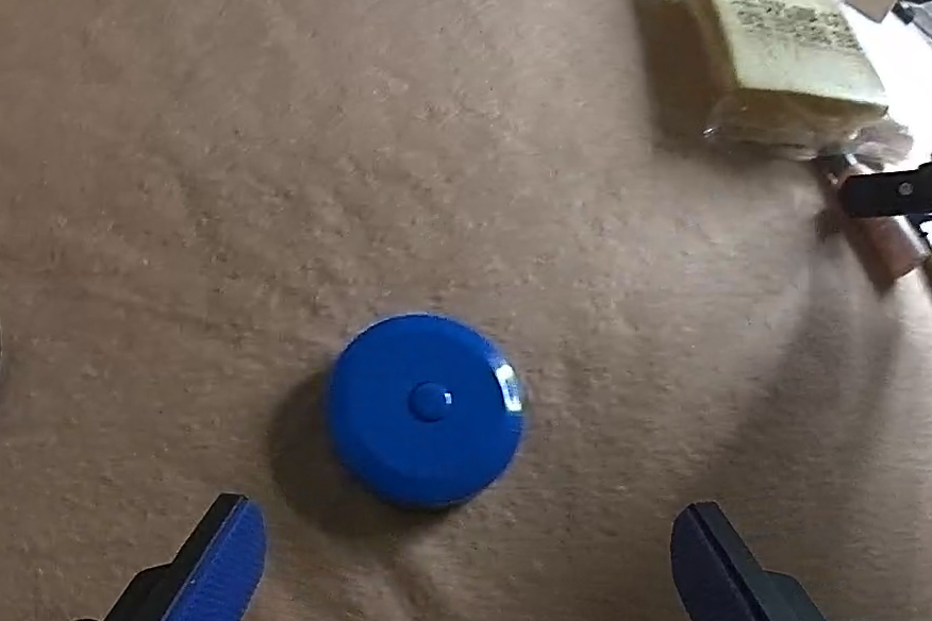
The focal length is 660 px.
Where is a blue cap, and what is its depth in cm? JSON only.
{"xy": [426, 405], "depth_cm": 16.0}
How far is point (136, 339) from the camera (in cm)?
16.2
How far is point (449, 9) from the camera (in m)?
0.253
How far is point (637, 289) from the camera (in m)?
0.212
